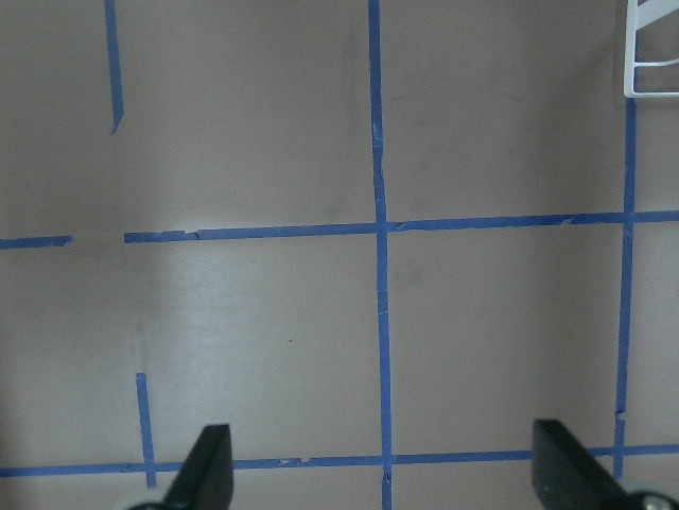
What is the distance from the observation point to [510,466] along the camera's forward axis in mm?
508

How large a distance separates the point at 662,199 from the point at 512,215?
0.144 metres

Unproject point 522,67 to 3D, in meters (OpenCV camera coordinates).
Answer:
(0.168, -0.174, 0.457)

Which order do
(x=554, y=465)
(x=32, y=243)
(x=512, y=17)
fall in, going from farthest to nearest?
(x=32, y=243) > (x=512, y=17) > (x=554, y=465)

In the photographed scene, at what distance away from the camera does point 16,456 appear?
51.1 centimetres

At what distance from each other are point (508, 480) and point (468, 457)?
1.96 inches

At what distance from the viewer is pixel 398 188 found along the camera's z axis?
18.60 inches

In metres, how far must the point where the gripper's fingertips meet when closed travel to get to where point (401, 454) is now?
0.380

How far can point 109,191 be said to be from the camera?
47.5 cm

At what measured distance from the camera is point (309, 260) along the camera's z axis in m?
0.482

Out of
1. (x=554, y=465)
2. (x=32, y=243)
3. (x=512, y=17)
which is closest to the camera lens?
(x=554, y=465)

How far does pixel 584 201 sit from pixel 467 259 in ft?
0.405

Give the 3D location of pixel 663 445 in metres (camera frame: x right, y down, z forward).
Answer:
(0.331, 0.196, 0.503)

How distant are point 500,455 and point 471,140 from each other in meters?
0.318

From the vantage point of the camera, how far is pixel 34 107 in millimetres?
466

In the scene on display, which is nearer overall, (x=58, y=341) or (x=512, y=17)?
(x=512, y=17)

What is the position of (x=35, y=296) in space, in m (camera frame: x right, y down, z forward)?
(-0.304, 0.042, 0.489)

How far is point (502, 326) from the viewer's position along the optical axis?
489mm

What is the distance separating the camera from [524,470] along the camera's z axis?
0.508m

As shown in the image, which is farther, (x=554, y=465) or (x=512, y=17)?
(x=512, y=17)

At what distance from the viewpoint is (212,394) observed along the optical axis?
1.643ft

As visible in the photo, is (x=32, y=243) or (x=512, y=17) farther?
(x=32, y=243)

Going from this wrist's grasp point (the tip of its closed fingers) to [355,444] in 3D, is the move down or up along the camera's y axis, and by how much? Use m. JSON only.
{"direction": "down", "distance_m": 0.137}

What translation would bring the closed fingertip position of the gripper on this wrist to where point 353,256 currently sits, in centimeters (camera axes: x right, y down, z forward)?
(0.0, -5.6, 32.1)

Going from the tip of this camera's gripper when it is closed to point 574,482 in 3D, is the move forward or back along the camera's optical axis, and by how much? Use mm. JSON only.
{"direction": "back", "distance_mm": 42}

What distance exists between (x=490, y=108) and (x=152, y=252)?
352 mm

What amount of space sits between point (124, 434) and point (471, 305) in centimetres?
37.7
